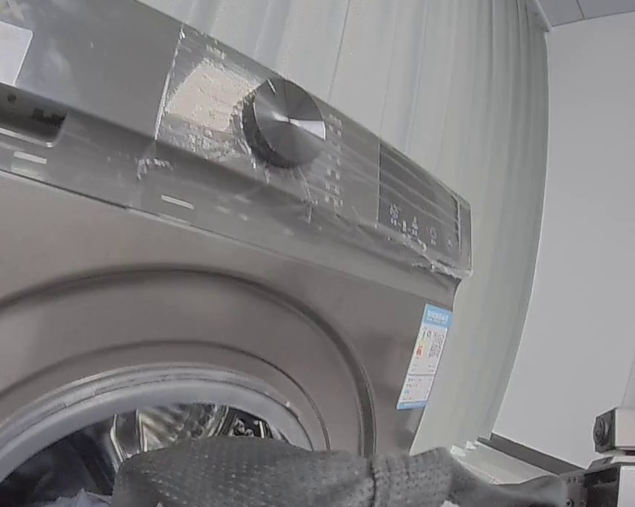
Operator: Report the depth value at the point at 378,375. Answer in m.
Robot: 0.356 m
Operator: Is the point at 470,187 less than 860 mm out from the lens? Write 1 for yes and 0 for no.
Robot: 0
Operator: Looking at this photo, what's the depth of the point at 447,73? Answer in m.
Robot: 1.439 m
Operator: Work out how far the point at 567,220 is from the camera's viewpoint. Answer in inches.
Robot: 88.3 in
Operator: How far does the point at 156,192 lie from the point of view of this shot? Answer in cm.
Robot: 19.5 cm
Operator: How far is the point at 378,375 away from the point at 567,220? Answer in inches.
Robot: 95.4 in
